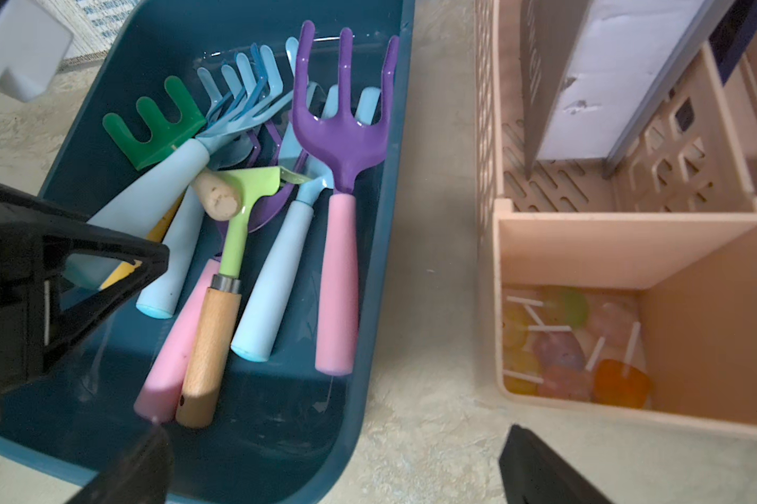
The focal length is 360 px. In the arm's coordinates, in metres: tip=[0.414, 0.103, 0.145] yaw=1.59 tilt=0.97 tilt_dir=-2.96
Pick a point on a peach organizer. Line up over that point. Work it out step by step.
Peach organizer: pixel (713, 233)
Going straight down, the gripper lands at: (391, 458)
Offset right in the image ≈ 0.129 m
Offset up in the image ≈ 0.067 m
Image right, in the arm's axes = (cos(yaw), sin(yaw)) = (cos(1.59), sin(1.59)) = (-0.019, 1.000)
Image up, in the arm's axes = (-sin(yaw), cos(yaw)) = (-1.000, -0.019)
Move = offset right · image right + offset up · image up = 0.129 · (-0.019, 1.000) + 0.067 · (-1.000, -0.019) = (-0.069, 0.128) m
Goal = tip + move = (0.414, 0.103) + (-0.069, 0.128) = (0.345, 0.231) m
Length of the move = √((-0.069)² + 0.128²) = 0.145 m
Lined up before moving (within 0.02 m)? 0.145 ≥ 0.02, so no
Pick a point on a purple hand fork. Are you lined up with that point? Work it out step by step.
Purple hand fork: pixel (342, 142)
Going straight down, the gripper lands at: (391, 458)
Offset right in the image ≈ -0.017 m
Offset up in the image ≈ 0.183 m
Image right, in the arm's axes = (cos(yaw), sin(yaw)) = (cos(1.59), sin(1.59)) = (-0.019, 1.000)
Image up, in the arm's axes = (-sin(yaw), cos(yaw)) = (-1.000, -0.019)
Move = offset right · image right + offset up · image up = -0.017 · (-0.019, 1.000) + 0.183 · (-1.000, -0.019) = (-0.183, -0.020) m
Goal = tip + move = (0.414, 0.103) + (-0.183, -0.020) = (0.231, 0.083) m
Length of the move = √((-0.183)² + (-0.020)²) = 0.184 m
Lined up (within 0.02 m)? 0.184 ≥ 0.02, so no
